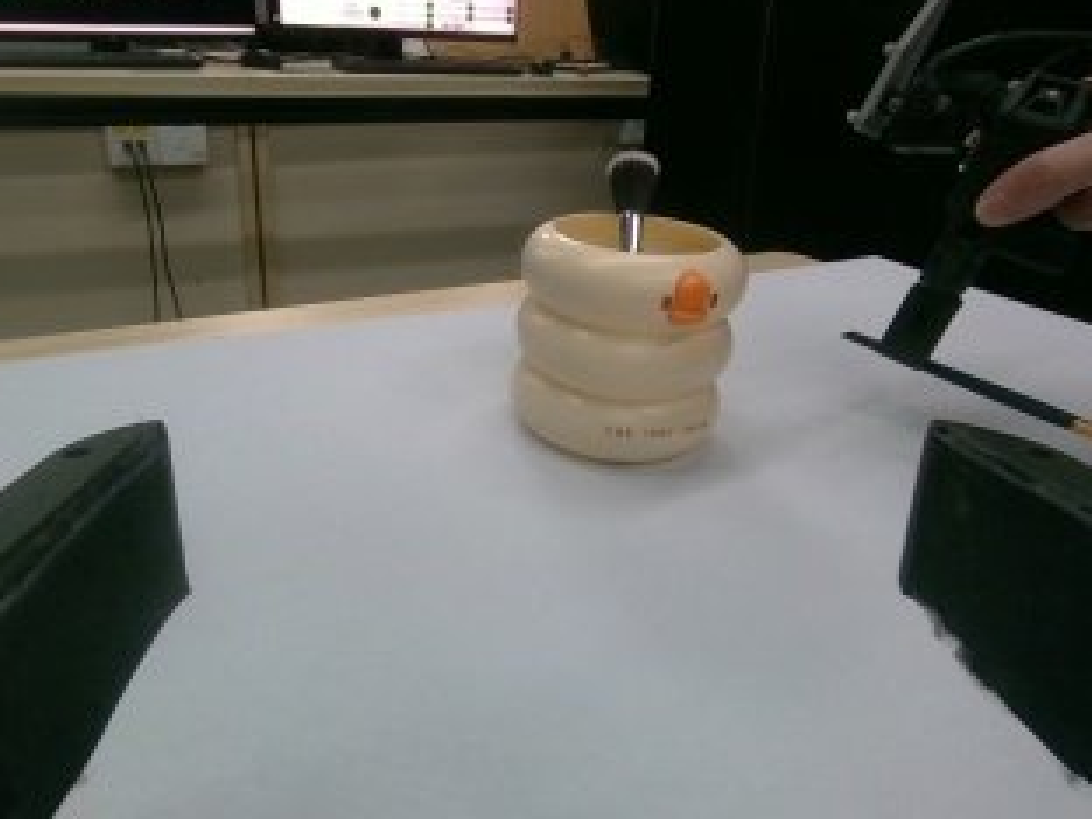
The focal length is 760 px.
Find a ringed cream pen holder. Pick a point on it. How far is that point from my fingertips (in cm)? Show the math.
Where the fingertips would meet: at (527, 449), depth ~ 11.4 cm
Ringed cream pen holder: at (624, 334), depth ~ 32.2 cm
Forward = object depth - fingertip depth = 32.2 - 11.4 = 20.8 cm
Right of the fingertips ~ 5.9 cm
Down from the fingertips ~ -3.5 cm
Distance = sqrt(forward**2 + right**2 + down**2) = sqrt(20.8**2 + 5.9**2 + (-3.5)**2) = 21.9 cm
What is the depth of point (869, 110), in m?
0.358
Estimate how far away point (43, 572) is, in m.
0.066
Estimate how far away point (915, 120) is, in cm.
34.9
